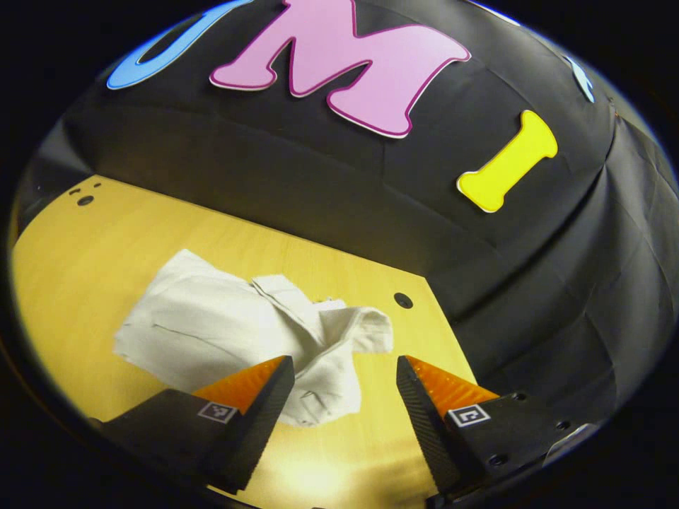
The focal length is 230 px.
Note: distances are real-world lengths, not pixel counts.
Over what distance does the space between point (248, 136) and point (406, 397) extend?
42.4cm

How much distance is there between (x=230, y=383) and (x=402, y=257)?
529mm

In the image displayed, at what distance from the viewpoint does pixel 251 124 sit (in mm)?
292

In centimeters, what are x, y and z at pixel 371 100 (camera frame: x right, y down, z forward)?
(4.5, -26.7, 26.8)

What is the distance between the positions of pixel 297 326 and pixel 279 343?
1.66 inches

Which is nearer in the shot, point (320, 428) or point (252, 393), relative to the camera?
point (252, 393)

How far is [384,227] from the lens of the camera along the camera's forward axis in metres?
0.481

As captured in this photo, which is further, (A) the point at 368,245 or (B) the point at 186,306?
(A) the point at 368,245

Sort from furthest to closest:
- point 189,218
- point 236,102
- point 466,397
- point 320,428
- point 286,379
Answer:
point 189,218 → point 236,102 → point 320,428 → point 286,379 → point 466,397

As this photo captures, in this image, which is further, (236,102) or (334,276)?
(334,276)

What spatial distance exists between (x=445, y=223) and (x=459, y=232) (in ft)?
0.181

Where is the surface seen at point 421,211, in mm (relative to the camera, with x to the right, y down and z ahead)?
(169, -104, 441)

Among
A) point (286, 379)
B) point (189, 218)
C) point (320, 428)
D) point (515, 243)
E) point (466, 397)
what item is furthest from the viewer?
point (515, 243)

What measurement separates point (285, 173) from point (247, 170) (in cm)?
7.2

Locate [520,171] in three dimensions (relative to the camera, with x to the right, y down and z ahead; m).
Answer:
(0.379, -0.205, 0.335)

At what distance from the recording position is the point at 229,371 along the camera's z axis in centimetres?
21.8

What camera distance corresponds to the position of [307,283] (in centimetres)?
42.9

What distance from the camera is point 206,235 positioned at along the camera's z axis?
40.8cm

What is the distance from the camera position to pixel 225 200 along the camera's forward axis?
1.394 feet

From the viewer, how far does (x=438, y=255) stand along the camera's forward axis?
1.823 ft

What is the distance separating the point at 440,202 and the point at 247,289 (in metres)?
0.408

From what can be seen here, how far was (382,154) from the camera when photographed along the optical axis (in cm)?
34.6

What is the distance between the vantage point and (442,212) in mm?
441
